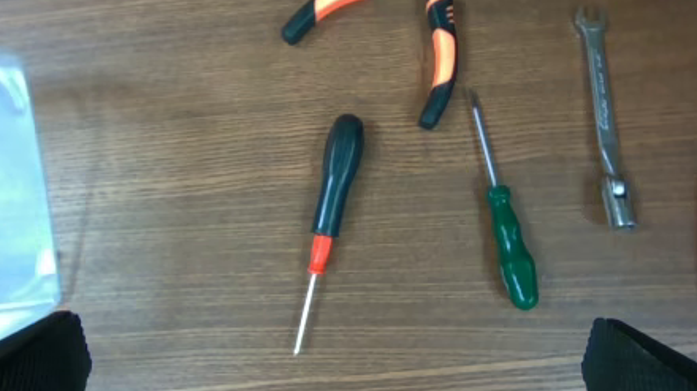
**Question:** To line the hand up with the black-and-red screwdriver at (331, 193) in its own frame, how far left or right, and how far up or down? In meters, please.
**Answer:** You'd move 0.003m to the left and 0.081m down.

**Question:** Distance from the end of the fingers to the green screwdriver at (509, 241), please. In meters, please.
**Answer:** It measures 0.234m.

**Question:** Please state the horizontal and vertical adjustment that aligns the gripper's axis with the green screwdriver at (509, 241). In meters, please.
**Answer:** It's 0.102m to the right and 0.103m down in the gripper's frame.

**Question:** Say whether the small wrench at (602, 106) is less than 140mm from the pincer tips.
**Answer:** Nope.

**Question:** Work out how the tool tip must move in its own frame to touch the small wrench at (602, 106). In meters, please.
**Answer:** In the gripper's frame, the offset from the fingertips to the small wrench at (602, 106) is 0.170m to the right, 0.038m down and 0.239m forward.

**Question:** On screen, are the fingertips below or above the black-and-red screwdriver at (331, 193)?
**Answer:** The fingertips appear below the black-and-red screwdriver at (331, 193) in the image.

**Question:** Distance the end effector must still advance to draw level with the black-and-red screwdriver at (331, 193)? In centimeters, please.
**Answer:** Still 20.1cm.

